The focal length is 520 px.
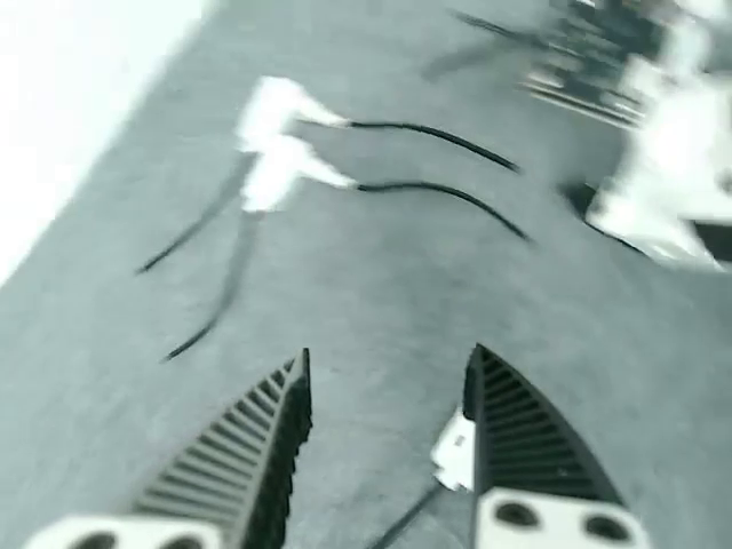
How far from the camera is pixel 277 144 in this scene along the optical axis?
1.235ft

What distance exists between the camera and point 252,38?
405 millimetres

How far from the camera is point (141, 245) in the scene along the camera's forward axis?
393 millimetres

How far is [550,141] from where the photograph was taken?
12.23 inches

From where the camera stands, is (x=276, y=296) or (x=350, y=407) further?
(x=276, y=296)

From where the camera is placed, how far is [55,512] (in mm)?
358

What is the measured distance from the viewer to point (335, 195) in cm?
35.1

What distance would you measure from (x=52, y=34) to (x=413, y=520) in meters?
0.419

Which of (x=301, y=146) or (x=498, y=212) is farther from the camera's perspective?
(x=301, y=146)

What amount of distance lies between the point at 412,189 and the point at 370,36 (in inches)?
4.87

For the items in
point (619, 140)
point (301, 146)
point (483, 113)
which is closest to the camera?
point (619, 140)

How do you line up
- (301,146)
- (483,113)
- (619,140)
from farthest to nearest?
(301,146) → (483,113) → (619,140)

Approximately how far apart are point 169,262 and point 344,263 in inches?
5.44

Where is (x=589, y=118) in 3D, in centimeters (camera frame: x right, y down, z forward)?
(13.4, -9.4, 30.6)

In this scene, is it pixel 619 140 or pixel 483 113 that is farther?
pixel 483 113

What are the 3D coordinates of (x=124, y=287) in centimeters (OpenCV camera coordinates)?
(-17.9, 0.8, 38.8)

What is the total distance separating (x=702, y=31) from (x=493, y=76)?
11.9 centimetres

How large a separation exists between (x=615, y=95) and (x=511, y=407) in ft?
0.882

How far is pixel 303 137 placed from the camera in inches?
14.56

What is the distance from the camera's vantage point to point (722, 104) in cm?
28.3

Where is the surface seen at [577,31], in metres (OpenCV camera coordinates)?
(0.132, -0.151, 0.319)

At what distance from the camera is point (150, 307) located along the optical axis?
14.82 inches
